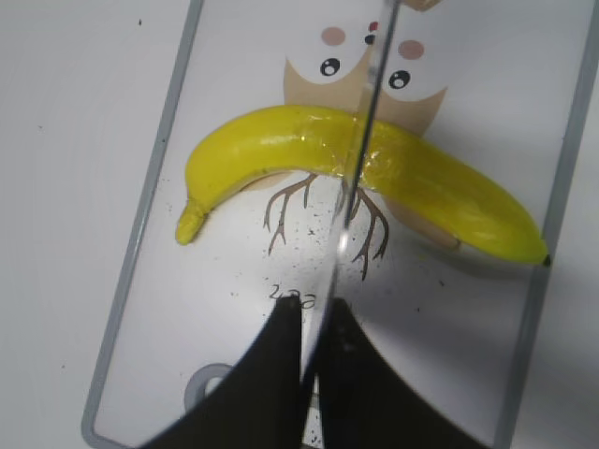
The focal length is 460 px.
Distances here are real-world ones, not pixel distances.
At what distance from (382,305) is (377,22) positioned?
151 mm

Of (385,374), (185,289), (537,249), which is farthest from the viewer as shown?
(185,289)

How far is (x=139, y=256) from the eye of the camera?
26.6 cm

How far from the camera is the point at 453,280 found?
0.237 metres

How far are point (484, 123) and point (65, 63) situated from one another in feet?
0.818

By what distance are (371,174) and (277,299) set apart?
88 mm

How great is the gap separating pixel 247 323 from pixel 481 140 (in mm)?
158

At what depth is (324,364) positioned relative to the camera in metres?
0.097

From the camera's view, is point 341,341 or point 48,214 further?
point 48,214

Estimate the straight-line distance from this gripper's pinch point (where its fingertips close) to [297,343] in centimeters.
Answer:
2.5

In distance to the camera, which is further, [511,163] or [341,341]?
[511,163]

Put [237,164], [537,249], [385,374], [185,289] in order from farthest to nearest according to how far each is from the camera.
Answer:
[185,289], [237,164], [537,249], [385,374]

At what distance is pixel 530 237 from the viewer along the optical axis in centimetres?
20.7

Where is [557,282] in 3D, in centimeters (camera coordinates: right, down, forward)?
(12.9, 3.7, 23.5)

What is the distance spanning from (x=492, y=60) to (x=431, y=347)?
152 millimetres

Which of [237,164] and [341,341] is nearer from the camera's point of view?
[341,341]

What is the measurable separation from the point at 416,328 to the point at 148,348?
15.0 cm

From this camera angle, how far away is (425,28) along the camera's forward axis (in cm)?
24.5

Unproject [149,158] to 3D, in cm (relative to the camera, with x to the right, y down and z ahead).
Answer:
(-9.1, -3.1, 27.3)

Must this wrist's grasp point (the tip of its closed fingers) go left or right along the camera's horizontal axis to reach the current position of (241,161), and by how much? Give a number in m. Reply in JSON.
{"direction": "left", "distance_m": 0.032}

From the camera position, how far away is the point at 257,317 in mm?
253

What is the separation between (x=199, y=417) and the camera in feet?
0.224

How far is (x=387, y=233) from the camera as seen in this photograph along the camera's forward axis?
0.797 feet

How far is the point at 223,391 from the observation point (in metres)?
0.077

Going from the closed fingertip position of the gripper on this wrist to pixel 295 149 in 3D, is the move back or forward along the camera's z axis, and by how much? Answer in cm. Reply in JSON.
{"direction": "forward", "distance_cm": 10.1}

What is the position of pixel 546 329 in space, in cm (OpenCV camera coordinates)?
(12.4, 6.0, 23.5)

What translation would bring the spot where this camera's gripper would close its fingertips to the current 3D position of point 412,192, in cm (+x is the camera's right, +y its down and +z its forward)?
(4.9, -4.1, 9.3)
